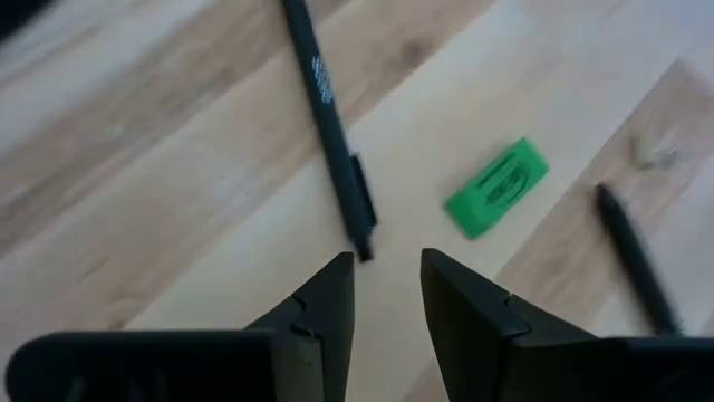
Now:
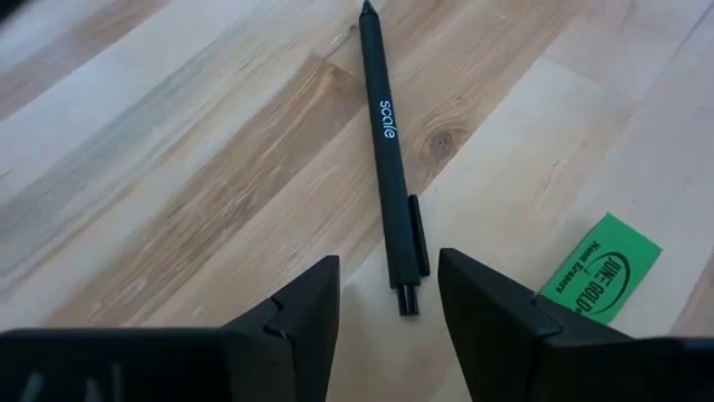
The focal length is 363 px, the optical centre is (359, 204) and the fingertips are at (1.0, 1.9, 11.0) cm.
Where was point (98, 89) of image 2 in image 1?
out of view
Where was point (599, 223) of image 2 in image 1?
[515, 144]
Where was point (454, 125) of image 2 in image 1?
[425, 40]
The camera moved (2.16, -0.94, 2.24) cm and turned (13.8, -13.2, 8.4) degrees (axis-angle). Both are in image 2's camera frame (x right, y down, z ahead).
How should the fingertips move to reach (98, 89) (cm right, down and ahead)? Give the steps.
In image 1: out of view, so can't triangulate
Depth by eye ≈ 17.1 cm
Right of the camera ≈ -12.5 cm
Down from the camera ≈ -5.5 cm
From the fingertips = (right, down, depth) − fingertips = (-12.5, -5.5, 17.1) − (1.0, 1.9, 11.0) = (-13.5, -7.4, 6.1) cm
Is that point where the fingertips would close? no
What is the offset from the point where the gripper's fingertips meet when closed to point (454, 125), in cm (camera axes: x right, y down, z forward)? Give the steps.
In image 1: (425, 40)
Lens distortion: small
Without the rotation = (425, 40) rotated by (-13.8, 13.2, -8.4) degrees = (489, 116)
Shift in x = 489 − 454 = 35 px
Pixels from centre = 489 − 359 = 130 px
Depth = (focal length × move right − pixels from centre × move ahead) / shift = (363 × 2.16 − 130 × 2.24) / 35 = (784.08 − 291.2) / 35 = 492.88 / 35 = 14.1 cm
Right of the camera = (x − centre x) × depth / focal length = (454 − 359) × 14.1 / 363 = 3.7 cm
Down from the camera = (y − centre y) × depth / focal length = (125 − 204) × 14.1 / 363 = -3.1 cm
From the fingertips = (right, down, depth) − fingertips = (3.7, -3.1, 14.1) − (1.0, 1.9, 11.0) = (2.7, -5.0, 3.1) cm
Is that point where the fingertips would close? no
